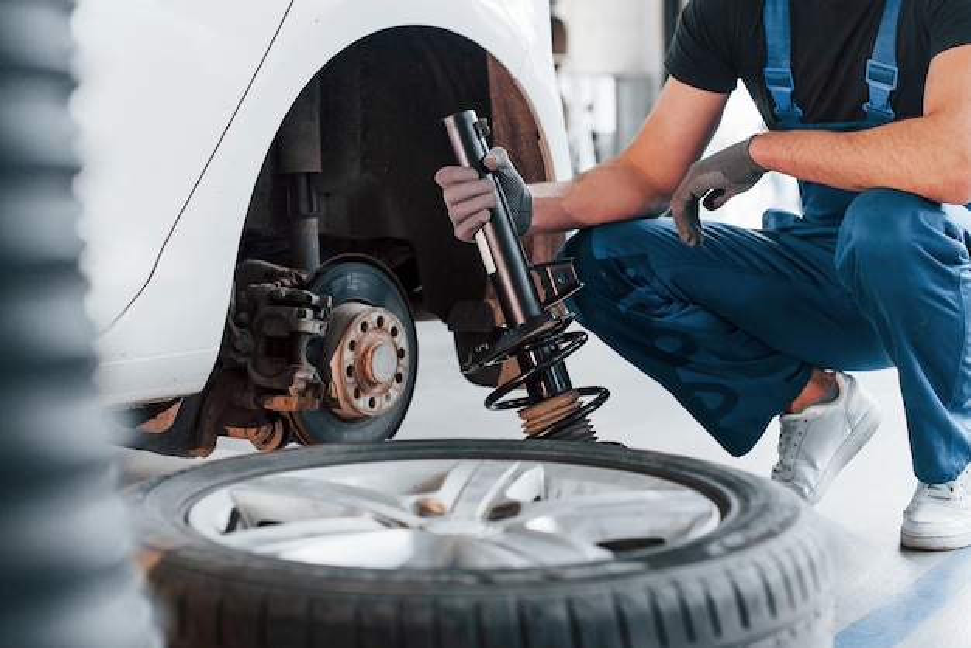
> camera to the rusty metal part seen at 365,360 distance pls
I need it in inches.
99 in
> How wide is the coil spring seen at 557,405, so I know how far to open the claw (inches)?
6 in
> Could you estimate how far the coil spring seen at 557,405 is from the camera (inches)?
90 in
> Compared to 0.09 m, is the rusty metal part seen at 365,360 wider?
yes
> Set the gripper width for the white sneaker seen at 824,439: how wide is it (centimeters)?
12 cm
